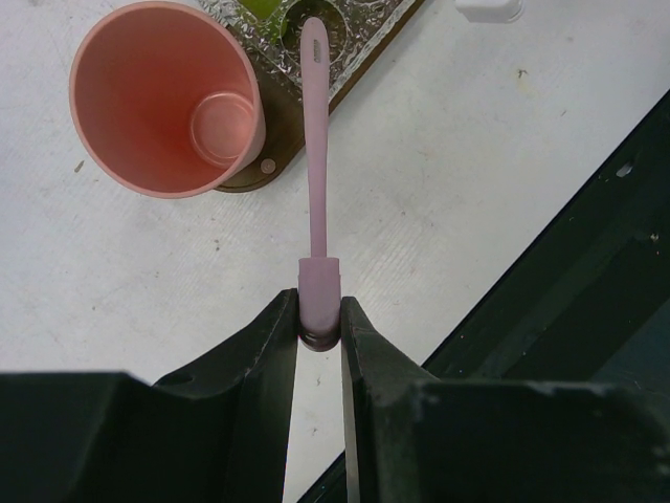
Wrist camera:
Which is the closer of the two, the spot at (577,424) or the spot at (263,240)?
The nearer to the camera, of the spot at (577,424) and the spot at (263,240), is the spot at (577,424).
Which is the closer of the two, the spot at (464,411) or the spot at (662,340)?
The nearer to the camera, of the spot at (464,411) and the spot at (662,340), is the spot at (464,411).
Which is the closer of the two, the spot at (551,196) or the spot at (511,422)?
The nearer to the camera, of the spot at (551,196) and the spot at (511,422), is the spot at (511,422).
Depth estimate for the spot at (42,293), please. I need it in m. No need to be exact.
By my estimate, the spot at (42,293) is 0.36 m from the camera.
